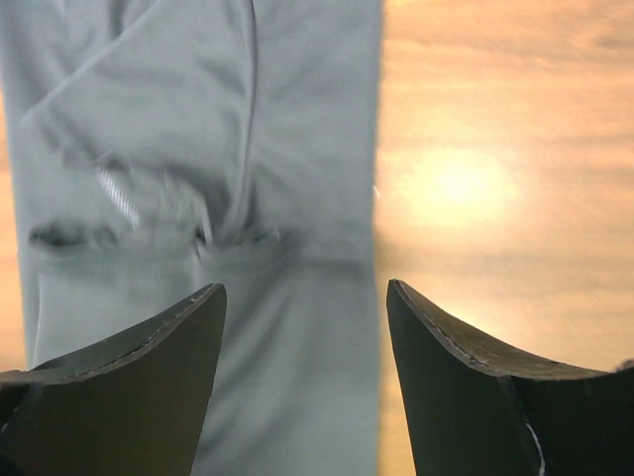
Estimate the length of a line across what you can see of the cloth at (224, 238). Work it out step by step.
True span ≈ 22.8 cm
Endpoints: (18, 238), (371, 238)
Apparent span = 371 − 18 = 353 px
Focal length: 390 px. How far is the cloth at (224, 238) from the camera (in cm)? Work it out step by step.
Distance = focal length × true span ÷ apparent span = 390 × 22.8 ÷ 353 = 25.2 cm
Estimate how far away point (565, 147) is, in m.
0.21
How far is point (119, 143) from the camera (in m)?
0.24
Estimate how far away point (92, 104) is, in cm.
23.8
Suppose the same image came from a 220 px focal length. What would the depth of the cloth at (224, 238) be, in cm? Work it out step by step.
Distance = focal length × true span ÷ apparent span = 220 × 22.8 ÷ 353 = 14.2 cm
